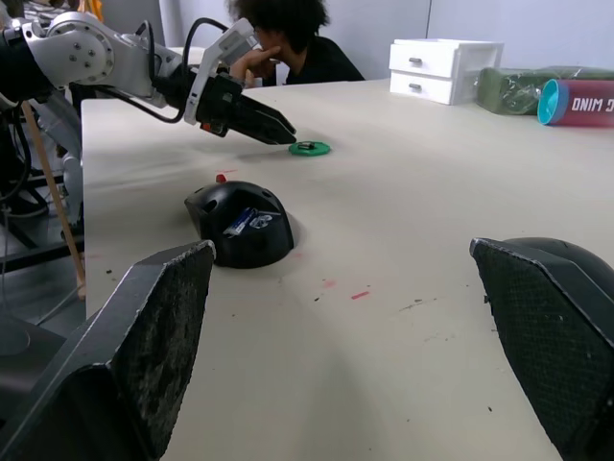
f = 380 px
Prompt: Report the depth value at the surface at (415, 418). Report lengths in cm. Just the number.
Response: 15.1

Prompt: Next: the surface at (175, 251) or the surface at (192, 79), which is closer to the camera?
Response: surface at (175, 251)

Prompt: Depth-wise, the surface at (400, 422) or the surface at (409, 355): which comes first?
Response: surface at (400, 422)

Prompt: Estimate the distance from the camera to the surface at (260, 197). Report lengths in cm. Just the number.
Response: 26.6

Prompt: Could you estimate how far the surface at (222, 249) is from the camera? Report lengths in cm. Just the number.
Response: 24.4

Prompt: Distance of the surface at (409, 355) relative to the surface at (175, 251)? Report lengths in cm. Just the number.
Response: 13.7

